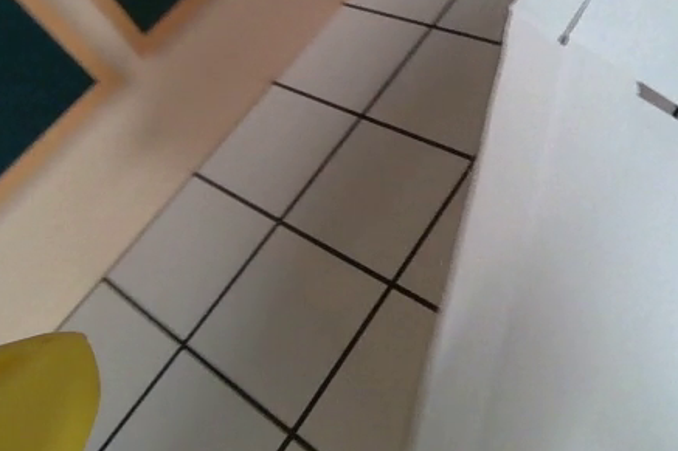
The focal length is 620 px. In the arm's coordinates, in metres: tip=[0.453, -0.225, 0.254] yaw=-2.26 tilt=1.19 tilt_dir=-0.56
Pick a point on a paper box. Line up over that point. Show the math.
Paper box: at (626, 281)
Where the gripper would land: below the picture
Offset right in the picture: about 0.044 m
Offset up in the picture: about 0.060 m
Picture right, in the arm's axes = (cos(yaw), sin(yaw)) = (cos(-2.26), sin(-2.26)) = (-0.636, -0.772)
Picture up, in the arm's axes = (-sin(yaw), cos(yaw)) = (0.772, -0.636)
Move = offset right * picture right + offset up * picture up = 0.044 * (-0.636, -0.772) + 0.060 * (0.772, -0.636) = (0.018, -0.072) m
Goal = tip + move = (0.453, -0.225) + (0.018, -0.072) = (0.471, -0.297) m
Distance to move = sqrt(0.018^2 + (-0.072)^2) = 0.074 m
Lined up before moving (within 0.02 m)? 0.074 >= 0.02, so no
